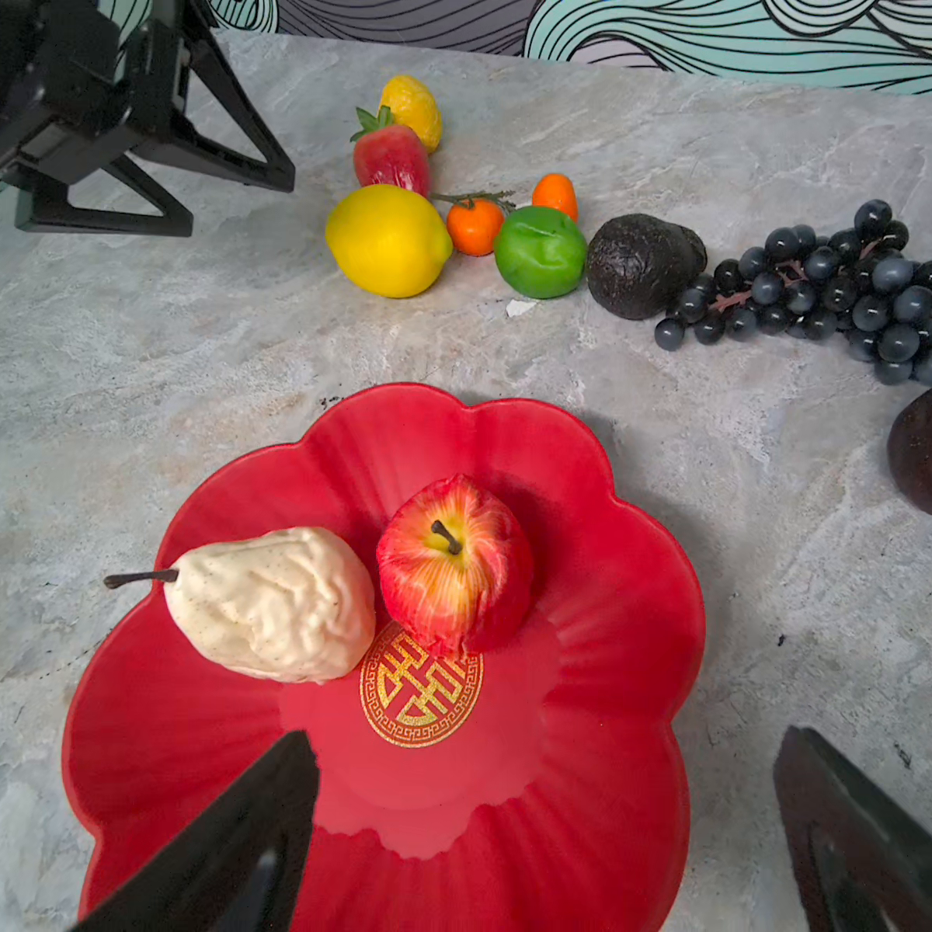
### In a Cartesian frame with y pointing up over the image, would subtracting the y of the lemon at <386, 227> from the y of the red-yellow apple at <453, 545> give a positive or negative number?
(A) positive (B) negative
(B) negative

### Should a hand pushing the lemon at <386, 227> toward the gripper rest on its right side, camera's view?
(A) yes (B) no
(B) no

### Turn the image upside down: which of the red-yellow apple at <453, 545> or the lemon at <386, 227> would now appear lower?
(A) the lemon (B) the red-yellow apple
(A) the lemon

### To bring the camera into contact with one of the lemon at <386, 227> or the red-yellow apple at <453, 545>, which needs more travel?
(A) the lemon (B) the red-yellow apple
(A) the lemon

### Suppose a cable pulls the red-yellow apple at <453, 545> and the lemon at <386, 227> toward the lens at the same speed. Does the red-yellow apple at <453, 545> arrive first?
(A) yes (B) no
(A) yes

